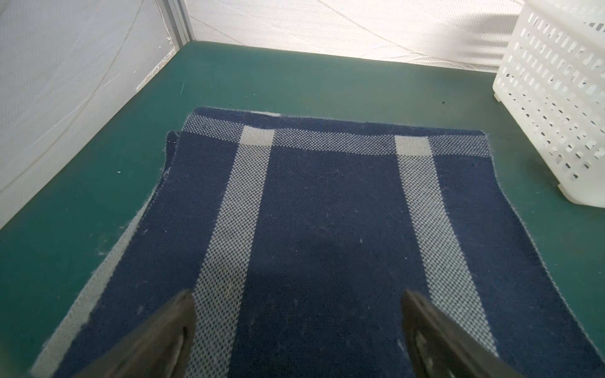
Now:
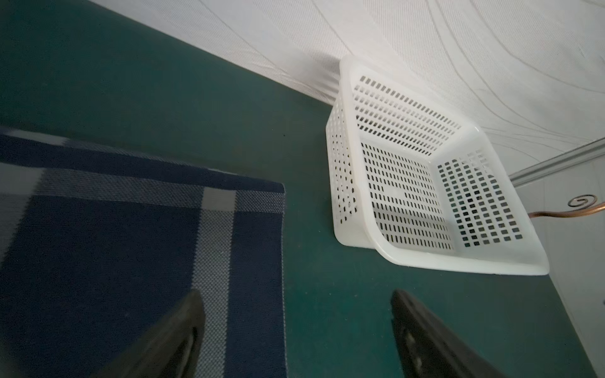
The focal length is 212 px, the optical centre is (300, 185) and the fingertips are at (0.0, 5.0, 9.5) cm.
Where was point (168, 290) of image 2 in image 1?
[390, 225]
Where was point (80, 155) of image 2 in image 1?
[293, 120]
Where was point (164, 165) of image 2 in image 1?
[353, 122]
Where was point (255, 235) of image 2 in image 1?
[465, 178]
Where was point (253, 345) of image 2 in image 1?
[519, 305]
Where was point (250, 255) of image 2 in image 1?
[466, 200]
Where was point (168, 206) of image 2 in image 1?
[365, 154]
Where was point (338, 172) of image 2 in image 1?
[544, 119]
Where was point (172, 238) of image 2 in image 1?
[379, 179]
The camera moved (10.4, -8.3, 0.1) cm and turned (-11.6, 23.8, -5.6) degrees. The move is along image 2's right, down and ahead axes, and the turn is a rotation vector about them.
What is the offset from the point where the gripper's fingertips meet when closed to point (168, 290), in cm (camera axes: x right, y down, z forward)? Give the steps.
Match in image 1: (390, 225)
Lens distortion: small
With the camera's turn undone = (390, 225) rotated by (11.6, -23.8, 5.6) degrees = (294, 183)
Disparity in x = 294 - 168 = 126 px
Pixels from centre = 294 - 300 = -6 px
Depth = (focal length * move right - pixels from centre * move ahead) / disparity = (212 * 10.4 - (-6) * 0.1) / 126 = (2204.8 - (-0.6)) / 126 = 2205.4 / 126 = 17.5 cm
Right of the camera ≈ -10.9 cm
Down from the camera ≈ 8.1 cm
Offset = (right, down, depth) - fingertips = (-10.9, 8.1, 17.5) - (0.0, 5.0, 9.5) = (-10.9, 3.1, 8.0) cm
Is that point where the fingertips would close? no
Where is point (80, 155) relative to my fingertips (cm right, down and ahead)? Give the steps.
Match in image 1: (293, 120)
Lens distortion: small
With the camera's turn undone = (293, 120) rotated by (11.6, -23.8, 5.6) degrees = (203, 53)
Disparity in x = 203 - 80 = 123 px
Pixels from centre = 203 - 300 = -97 px
Depth = (focal length * move right - pixels from centre * move ahead) / disparity = (212 * 10.4 - (-97) * 0.1) / 123 = (2204.8 - (-9.7)) / 123 = 2214.5 / 123 = 18.0 cm
Right of the camera ≈ -18.8 cm
Down from the camera ≈ -2.4 cm
Offset = (right, down, depth) - fingertips = (-18.8, -2.4, 18.0) - (0.0, 5.0, 9.5) = (-18.8, -7.4, 8.5) cm
Is that point where the fingertips would close? no
